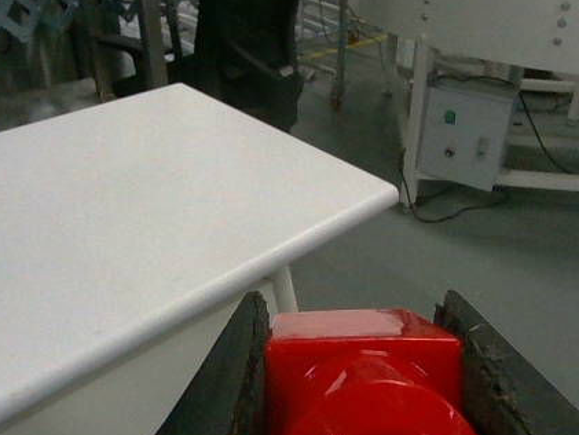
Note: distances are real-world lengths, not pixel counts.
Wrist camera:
- the spot at pixel (428, 41) distance from the spot at pixel (334, 171): 43.5 in
- camera depth of the red block near (369, 402): 2.8 in
